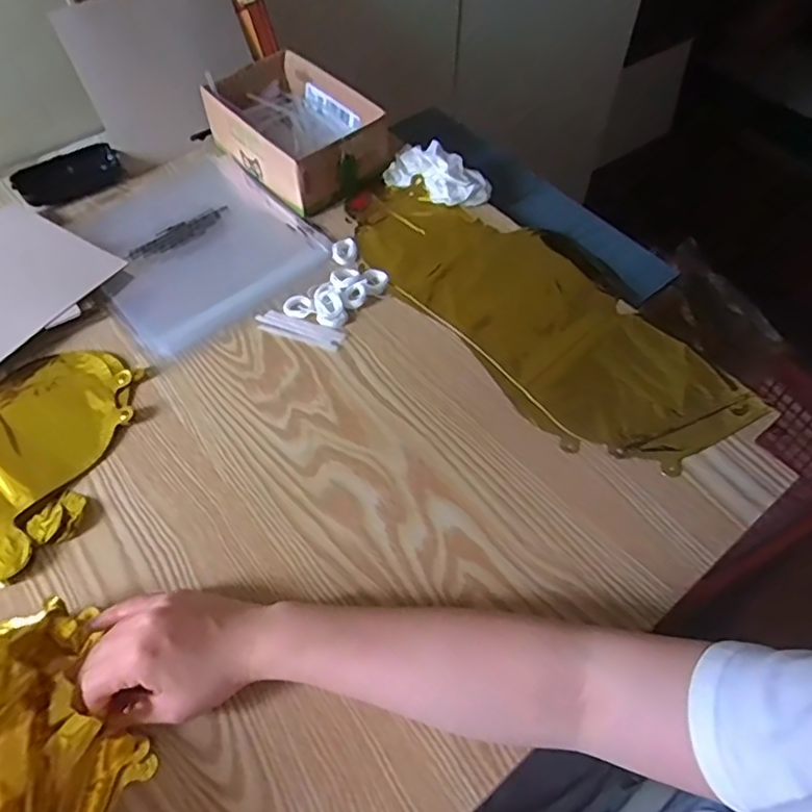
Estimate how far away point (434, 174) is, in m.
0.65
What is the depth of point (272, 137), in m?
0.67
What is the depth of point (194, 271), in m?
0.63
